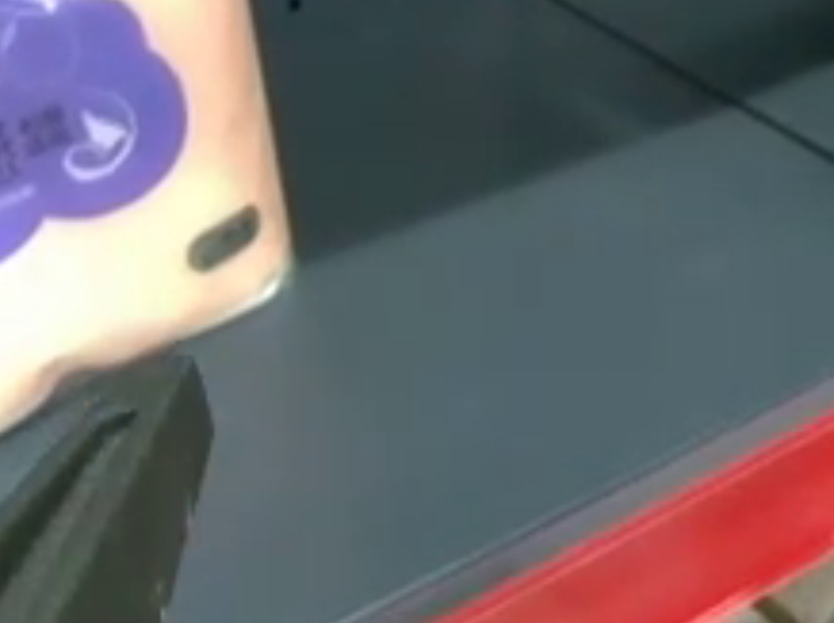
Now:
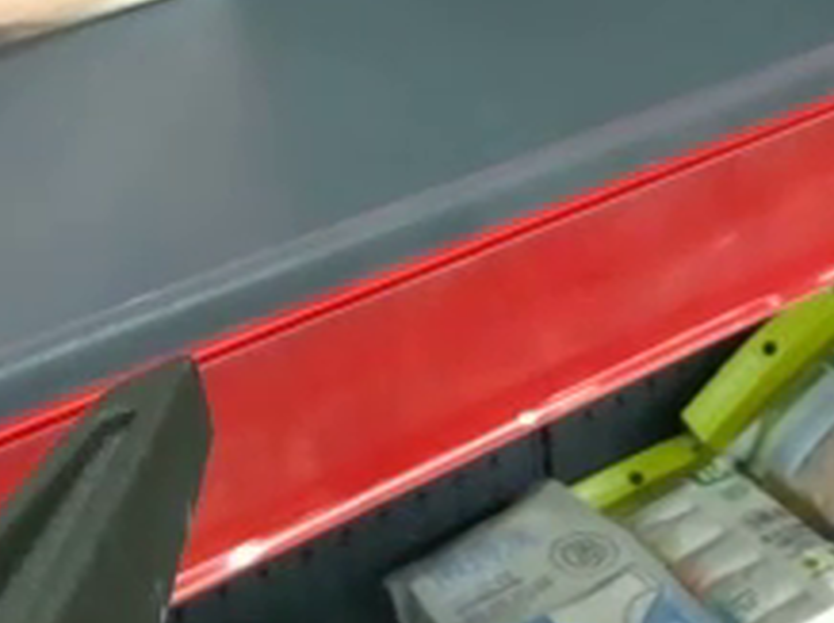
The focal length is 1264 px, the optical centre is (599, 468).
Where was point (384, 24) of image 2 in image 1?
[427, 354]
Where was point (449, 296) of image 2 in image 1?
out of view
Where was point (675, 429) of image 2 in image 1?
hidden
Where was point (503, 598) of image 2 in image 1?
out of view
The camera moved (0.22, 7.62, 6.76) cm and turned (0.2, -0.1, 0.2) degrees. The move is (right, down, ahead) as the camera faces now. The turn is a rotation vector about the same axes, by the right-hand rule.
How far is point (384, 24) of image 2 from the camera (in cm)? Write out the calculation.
Match in image 1: (427, 354)
Lens distortion: small
Corrected for the turn = (427, 354) rotated by (-0.2, 0.1, -0.2) degrees = (429, 359)
Disparity in y = 359 − 24 = 335 px
Pixels from centre = 359 − 468 = -109 px
Depth = (focal length × move down − pixels from centre × move ahead) ÷ disparity = (1264 × 7.62 − (-109) × 6.76) ÷ 335 = (9631.68 − (-736.84)) ÷ 335 = 10368.52 ÷ 335 = 31.0 cm
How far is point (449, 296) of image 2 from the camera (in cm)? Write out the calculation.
Match in image 1: out of view, so can't triangulate
Estimated depth ≈ 24.8 cm
